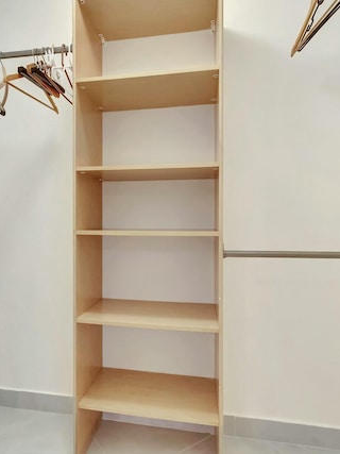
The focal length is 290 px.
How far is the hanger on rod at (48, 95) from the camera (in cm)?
130.9
